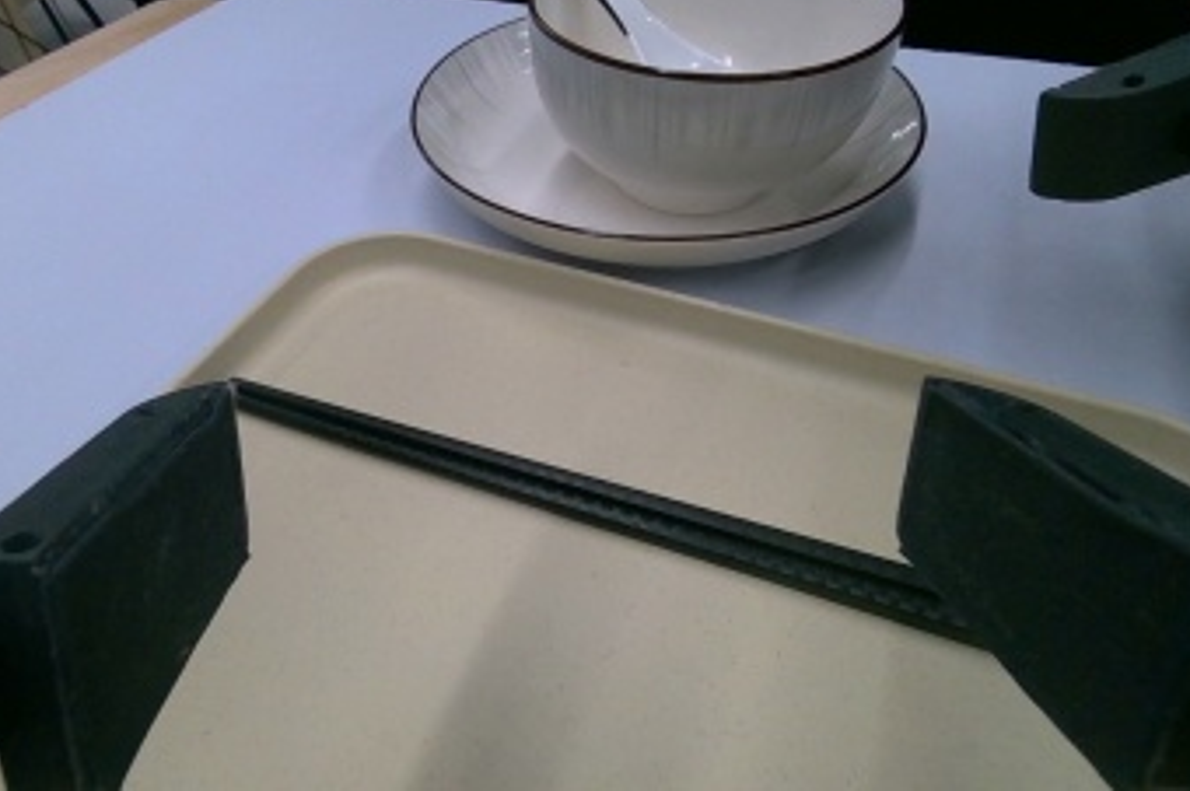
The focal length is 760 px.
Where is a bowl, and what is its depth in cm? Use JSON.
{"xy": [698, 134], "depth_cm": 20.7}
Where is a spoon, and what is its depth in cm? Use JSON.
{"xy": [666, 40], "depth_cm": 26.2}
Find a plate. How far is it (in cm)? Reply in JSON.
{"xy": [491, 145], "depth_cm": 29.1}
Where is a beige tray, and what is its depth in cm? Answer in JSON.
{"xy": [460, 642], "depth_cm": 16.5}
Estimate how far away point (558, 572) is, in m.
0.175
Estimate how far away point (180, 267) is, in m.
0.269
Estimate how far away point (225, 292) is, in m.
0.257
